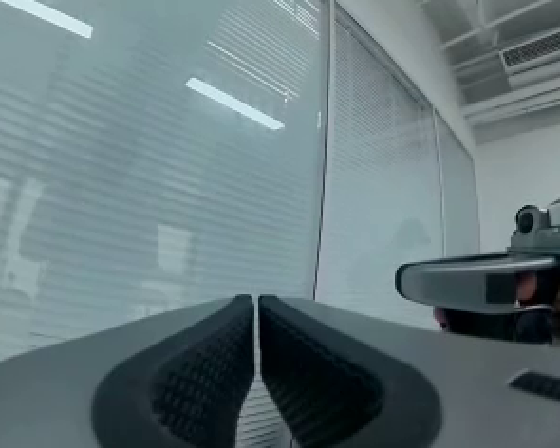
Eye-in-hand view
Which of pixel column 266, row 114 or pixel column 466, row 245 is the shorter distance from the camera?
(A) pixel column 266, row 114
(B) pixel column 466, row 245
A
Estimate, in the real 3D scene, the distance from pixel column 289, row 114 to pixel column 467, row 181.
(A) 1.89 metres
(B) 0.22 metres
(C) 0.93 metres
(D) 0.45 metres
A
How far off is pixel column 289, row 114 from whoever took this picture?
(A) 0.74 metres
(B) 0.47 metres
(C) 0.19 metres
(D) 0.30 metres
A
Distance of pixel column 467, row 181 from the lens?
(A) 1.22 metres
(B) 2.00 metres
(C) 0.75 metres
B
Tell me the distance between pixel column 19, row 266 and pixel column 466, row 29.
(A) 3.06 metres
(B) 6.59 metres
A
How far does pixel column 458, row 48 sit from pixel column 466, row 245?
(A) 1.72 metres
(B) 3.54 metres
A
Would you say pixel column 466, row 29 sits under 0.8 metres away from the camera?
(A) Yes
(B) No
B
